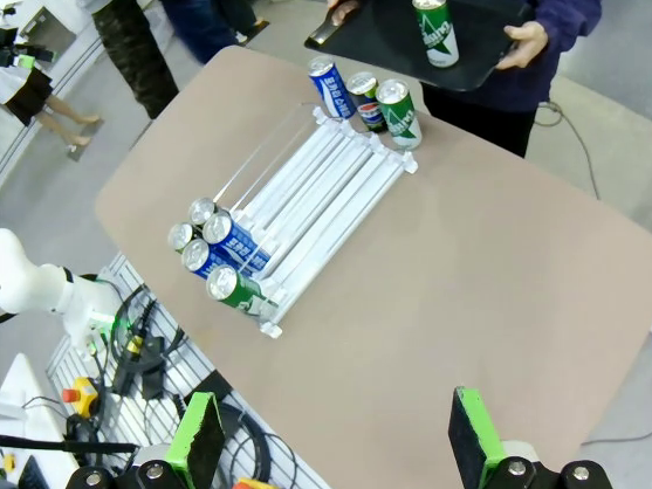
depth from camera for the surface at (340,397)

24.1 inches

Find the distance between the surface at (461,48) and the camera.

24.0 inches

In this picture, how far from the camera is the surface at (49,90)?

98.0 inches

